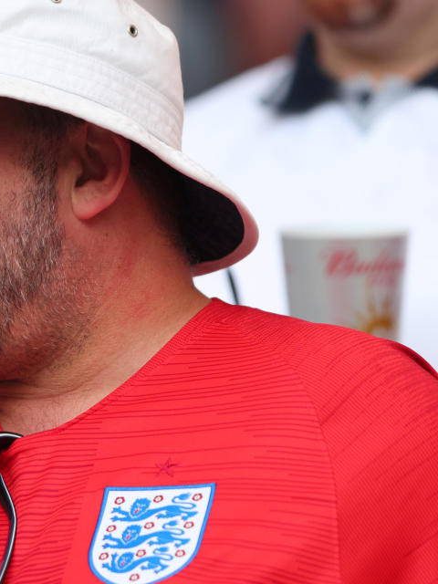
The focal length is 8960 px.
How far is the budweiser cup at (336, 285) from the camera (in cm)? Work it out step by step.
Opposite edges: (285, 284), (402, 284)
Actual span: about 7.5 cm
Span in pixels = 402 - 285 = 117 px
Depth = focal length * actual span / span in pixels = 8960 * 7.5 / 117 = 574.4 cm
